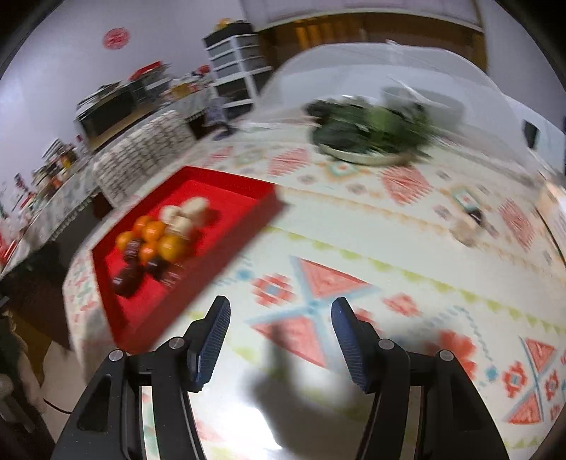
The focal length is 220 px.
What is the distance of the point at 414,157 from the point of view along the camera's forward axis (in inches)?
10.93

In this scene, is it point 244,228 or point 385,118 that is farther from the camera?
point 385,118

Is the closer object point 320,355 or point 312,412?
point 312,412

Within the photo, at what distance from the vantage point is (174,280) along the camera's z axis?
0.561 feet

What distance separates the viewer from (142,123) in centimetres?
99.5

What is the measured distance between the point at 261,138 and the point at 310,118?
119 mm

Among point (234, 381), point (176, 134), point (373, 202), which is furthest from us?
point (176, 134)

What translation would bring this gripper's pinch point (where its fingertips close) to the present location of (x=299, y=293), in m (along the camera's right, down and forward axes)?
(0.015, 0.005, 0.050)

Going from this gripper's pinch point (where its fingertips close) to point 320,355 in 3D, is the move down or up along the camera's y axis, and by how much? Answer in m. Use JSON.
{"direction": "down", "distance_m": 0.044}

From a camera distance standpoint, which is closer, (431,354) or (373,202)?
(431,354)

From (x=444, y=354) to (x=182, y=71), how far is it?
2.17 meters

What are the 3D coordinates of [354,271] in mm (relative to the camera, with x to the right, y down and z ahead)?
(65, 23, 181)

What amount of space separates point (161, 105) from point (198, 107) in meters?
0.29

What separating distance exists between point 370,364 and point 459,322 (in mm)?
126

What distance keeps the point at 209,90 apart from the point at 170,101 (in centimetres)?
31.4

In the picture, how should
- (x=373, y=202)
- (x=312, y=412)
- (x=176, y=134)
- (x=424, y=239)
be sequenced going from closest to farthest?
1. (x=312, y=412)
2. (x=424, y=239)
3. (x=373, y=202)
4. (x=176, y=134)

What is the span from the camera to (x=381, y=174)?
10.35 inches

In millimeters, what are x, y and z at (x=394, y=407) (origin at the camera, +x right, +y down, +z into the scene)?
(33, 47, 42)

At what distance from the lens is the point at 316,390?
0.12 meters

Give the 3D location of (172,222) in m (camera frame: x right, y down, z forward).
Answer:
(-0.143, -0.030, 0.264)

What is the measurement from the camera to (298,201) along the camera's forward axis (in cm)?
26.0

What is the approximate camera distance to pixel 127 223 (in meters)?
0.31

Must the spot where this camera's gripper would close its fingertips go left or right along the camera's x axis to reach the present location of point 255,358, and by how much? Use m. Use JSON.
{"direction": "left", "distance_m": 0.019}

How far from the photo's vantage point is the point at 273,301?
0.18 m

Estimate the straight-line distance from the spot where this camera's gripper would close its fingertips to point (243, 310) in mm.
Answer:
64

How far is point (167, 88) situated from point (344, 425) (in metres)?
1.93

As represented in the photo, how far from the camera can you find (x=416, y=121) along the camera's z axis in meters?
0.25
